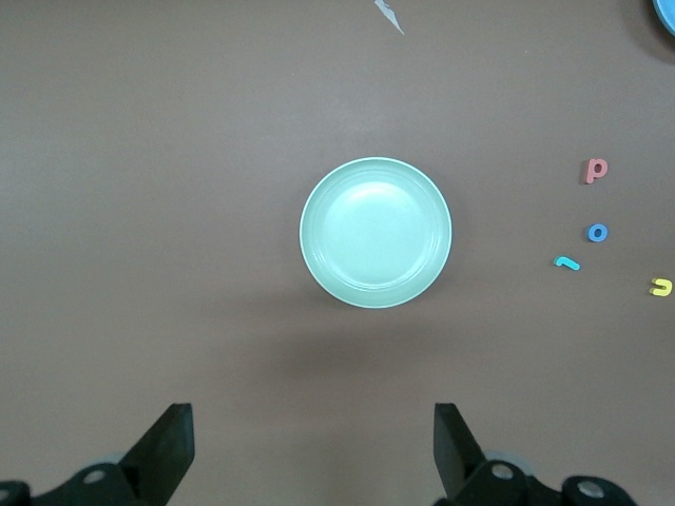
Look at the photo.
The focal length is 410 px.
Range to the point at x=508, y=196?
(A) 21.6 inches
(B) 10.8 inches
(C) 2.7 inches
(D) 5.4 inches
(A) 21.6 inches
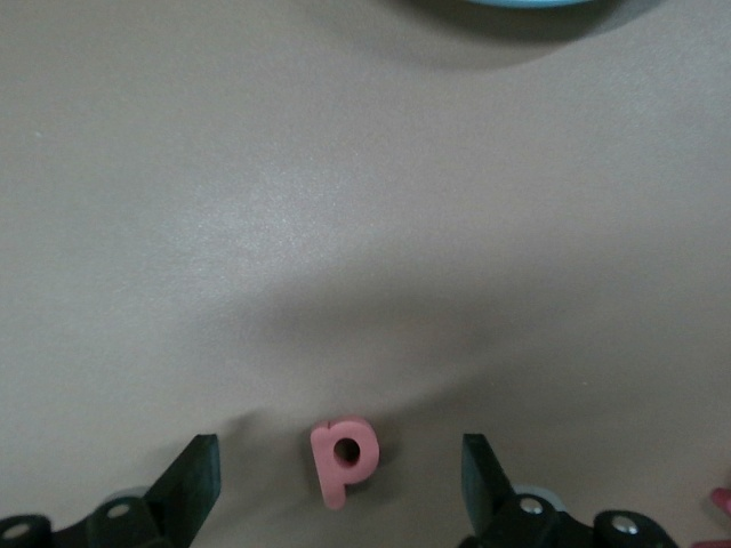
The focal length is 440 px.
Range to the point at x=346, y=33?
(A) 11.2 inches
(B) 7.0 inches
(B) 7.0 inches
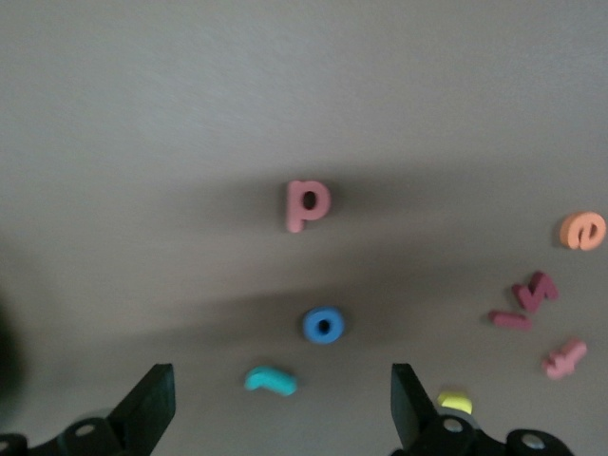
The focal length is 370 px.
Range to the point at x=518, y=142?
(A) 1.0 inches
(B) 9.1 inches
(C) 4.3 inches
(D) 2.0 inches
(B) 9.1 inches
